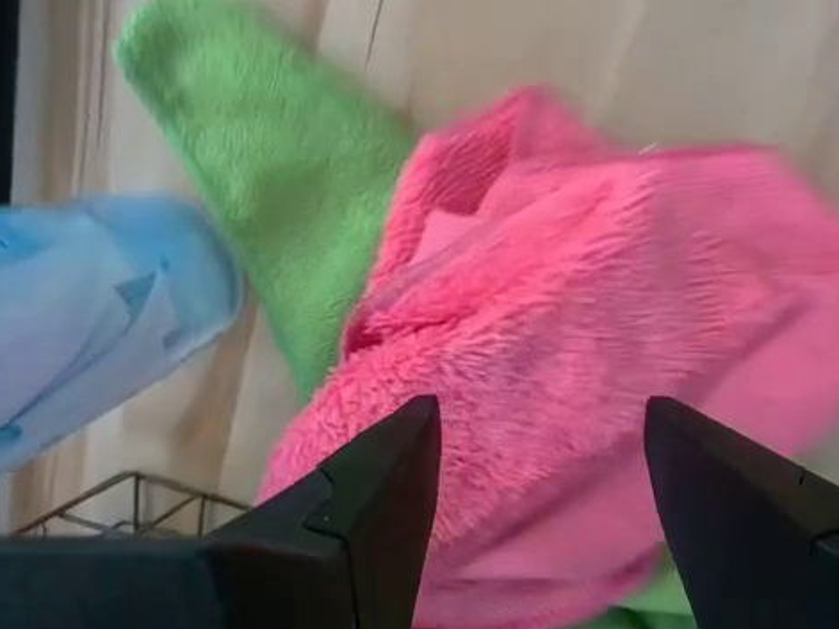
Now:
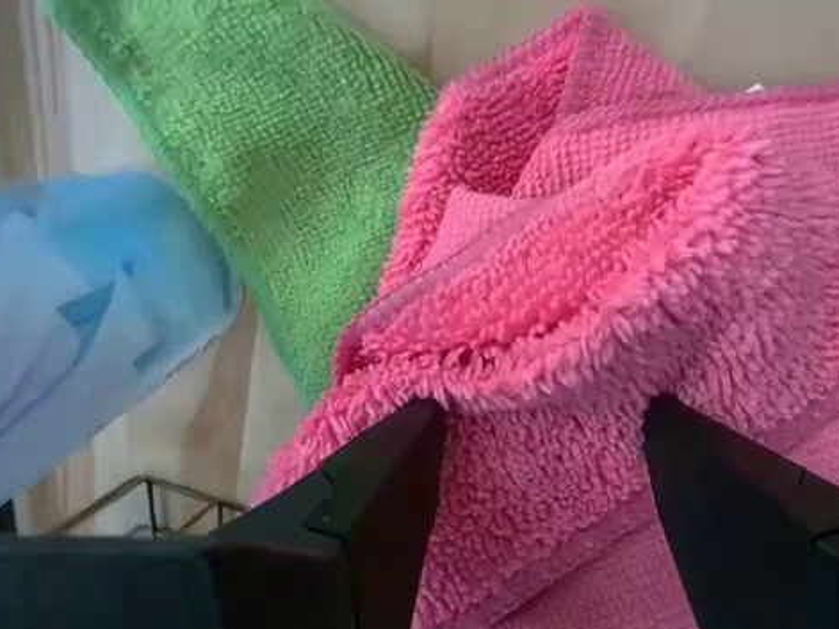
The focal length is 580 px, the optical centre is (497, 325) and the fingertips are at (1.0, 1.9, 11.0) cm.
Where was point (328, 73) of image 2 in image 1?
[333, 123]
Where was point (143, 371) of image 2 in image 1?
[169, 349]
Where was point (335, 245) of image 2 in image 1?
[330, 254]
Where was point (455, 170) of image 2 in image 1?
[429, 195]
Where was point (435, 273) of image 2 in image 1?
[429, 263]
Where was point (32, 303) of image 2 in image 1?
[98, 282]
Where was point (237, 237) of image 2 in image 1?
[249, 246]
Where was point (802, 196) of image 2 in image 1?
[682, 221]
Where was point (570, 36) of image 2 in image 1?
[518, 103]
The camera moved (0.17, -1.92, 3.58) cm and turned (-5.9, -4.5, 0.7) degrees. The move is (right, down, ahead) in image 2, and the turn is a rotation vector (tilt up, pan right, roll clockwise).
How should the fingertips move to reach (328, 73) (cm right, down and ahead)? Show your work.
Same point in image 1: (333, 123)
Lens distortion: small
With the camera's turn undone = (333, 123) rotated by (5.9, 4.5, -0.7) degrees = (373, 60)
Parallax in x = 373 - 328 = 45 px
Pixels from centre = 373 - 497 = -124 px
Depth = (focal length * move right - pixels from centre * move ahead) / parallax = (580 * 0.17 - (-124) * 3.58) / 45 = (98.6 - (-443.92)) / 45 = 542.52 / 45 = 12.1 cm
Right of the camera = (x - centre x) * depth / focal length = (328 - 497) * 12.1 / 580 = -3.5 cm
Down from the camera = (y - centre y) * depth / focal length = (73 - 325) * 12.1 / 580 = -5.3 cm
Offset = (right, down, depth) - fingertips = (-3.5, -5.3, 12.1) - (1.0, 1.9, 11.0) = (-4.5, -7.2, 1.1) cm
If I closed now, would that point be between the fingertips? no
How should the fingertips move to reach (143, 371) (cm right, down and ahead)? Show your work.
Same point in image 1: (169, 349)
Lens distortion: small
With the camera's turn undone = (169, 349) rotated by (5.9, 4.5, -0.7) degrees = (226, 293)
Parallax in x = 226 - 143 = 83 px
Pixels from centre = 226 - 497 = -271 px
Depth = (focal length * move right - pixels from centre * move ahead) / parallax = (580 * 0.17 - (-271) * 3.58) / 83 = (98.6 - (-970.18)) / 83 = 1068.78 / 83 = 12.9 cm
Right of the camera = (x - centre x) * depth / focal length = (143 - 497) * 12.9 / 580 = -7.9 cm
Down from the camera = (y - centre y) * depth / focal length = (371 - 325) * 12.9 / 580 = 1.0 cm
Offset = (right, down, depth) - fingertips = (-7.9, 1.0, 12.9) - (1.0, 1.9, 11.0) = (-8.9, -0.9, 1.9) cm
If I closed now, would that point be between the fingertips? no
